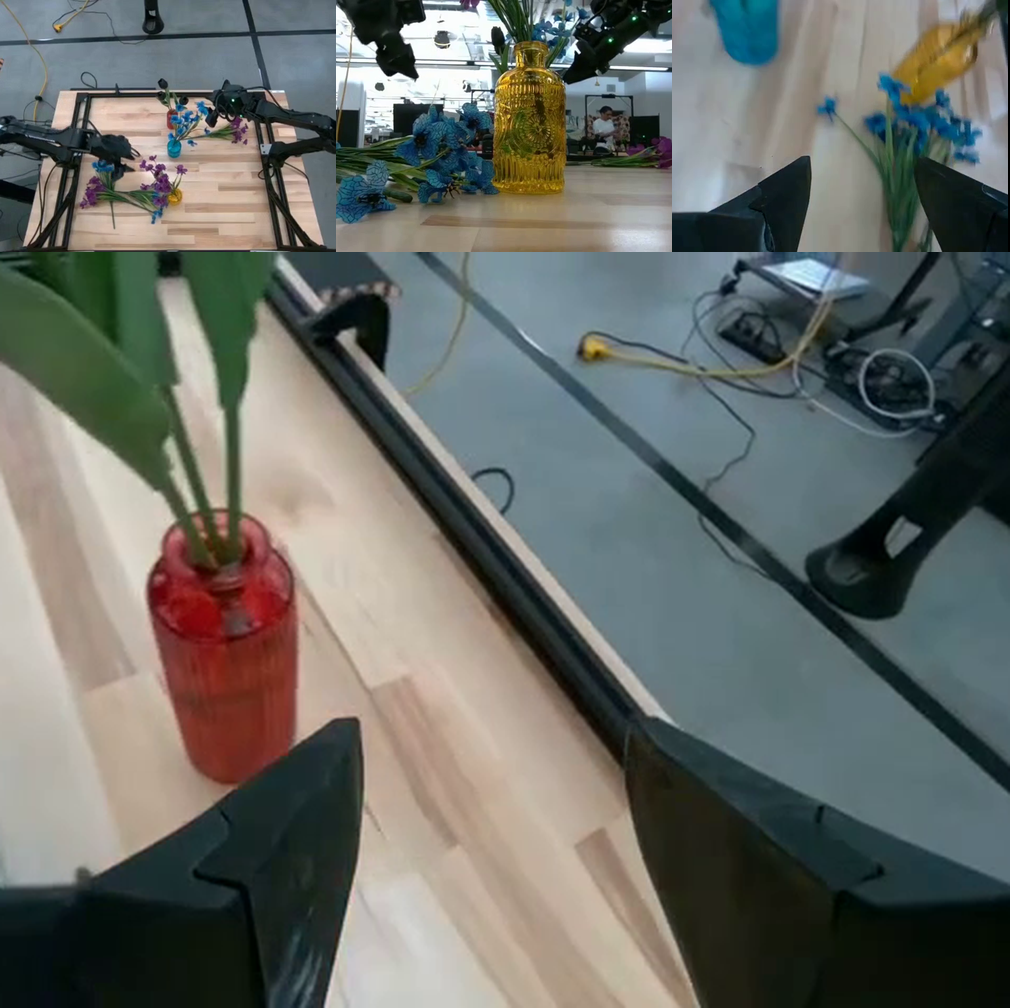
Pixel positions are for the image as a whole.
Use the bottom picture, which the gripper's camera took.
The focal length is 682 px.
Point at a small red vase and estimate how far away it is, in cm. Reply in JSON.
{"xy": [224, 651], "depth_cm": 23.3}
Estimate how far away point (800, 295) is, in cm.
283.1
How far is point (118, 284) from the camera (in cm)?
12.7
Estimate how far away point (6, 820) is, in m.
0.287
